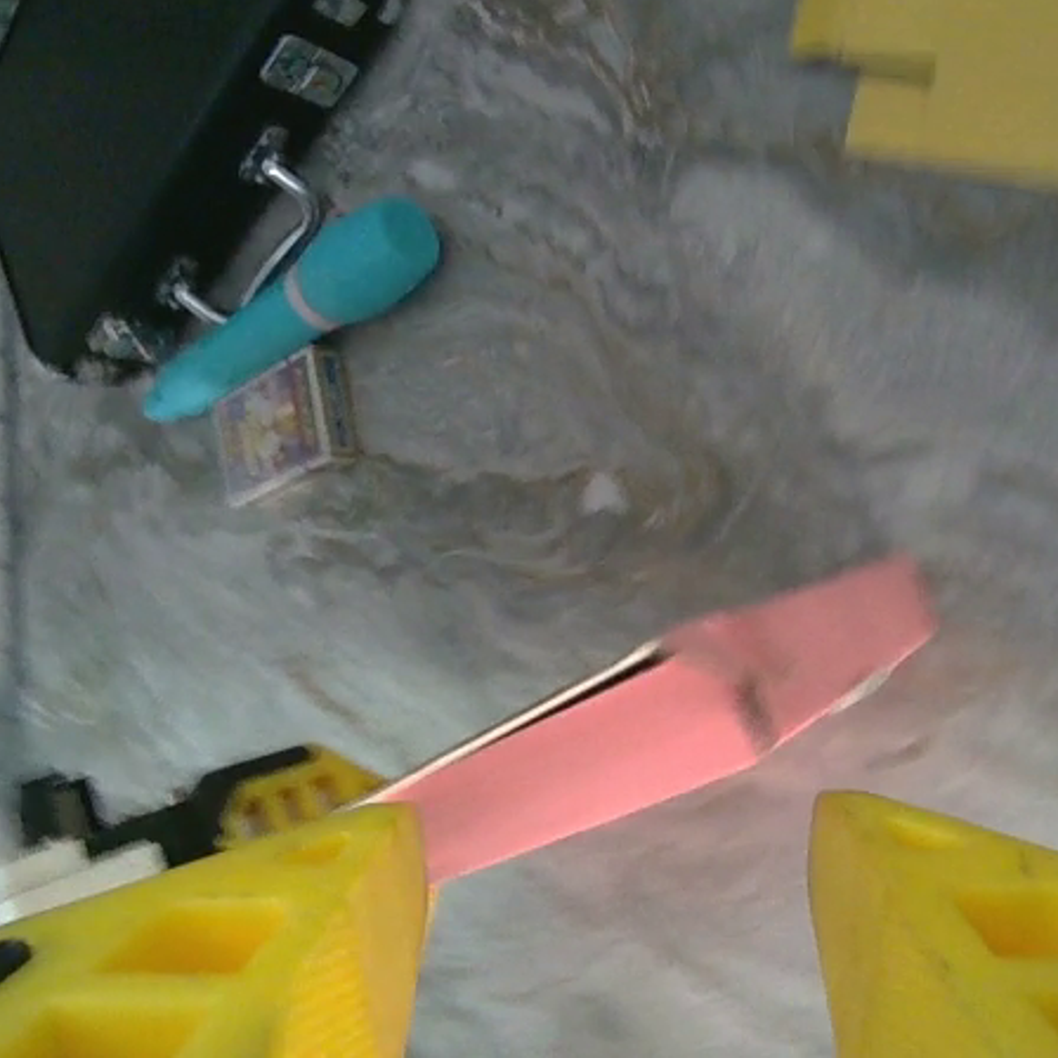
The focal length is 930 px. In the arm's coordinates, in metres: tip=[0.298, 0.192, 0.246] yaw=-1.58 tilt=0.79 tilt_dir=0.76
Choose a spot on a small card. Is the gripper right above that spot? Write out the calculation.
Small card: pixel (286, 426)
Spot straight below the gripper: (1048, 656)
Offset right in the picture ~ -0.341 m
Offset up in the picture ~ 0.107 m
Picture right, in the arm's axes = (cos(yaw), sin(yaw)) = (cos(-1.58), sin(-1.58)) = (-0.009, -1.000)
Picture up, in the arm's axes = (-sin(yaw), cos(yaw)) = (1.000, -0.009)
Move = offset right * picture right + offset up * picture up = -0.341 * (-0.009, -1.000) + 0.107 * (1.000, -0.009) = (0.110, 0.340) m
Target = tip + move = (0.298, 0.192) + (0.110, 0.340) = (0.408, 0.532) m
Distance to move = sqrt(0.110**2 + 0.340**2) = 0.357 m
Lined up (within 0.02 m)? 0.357 >= 0.02, so no
